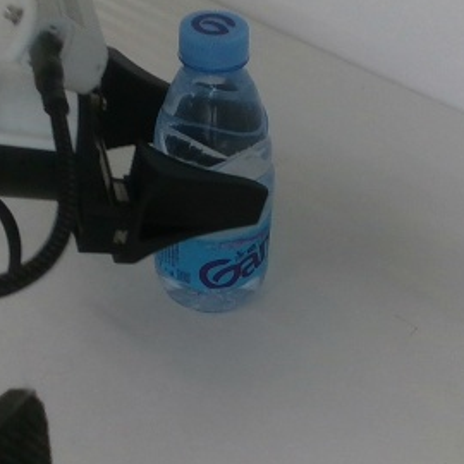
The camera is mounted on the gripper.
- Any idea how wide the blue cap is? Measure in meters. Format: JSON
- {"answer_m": 0.030}
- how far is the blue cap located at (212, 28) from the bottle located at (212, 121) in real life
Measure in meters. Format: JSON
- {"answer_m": 0.041}
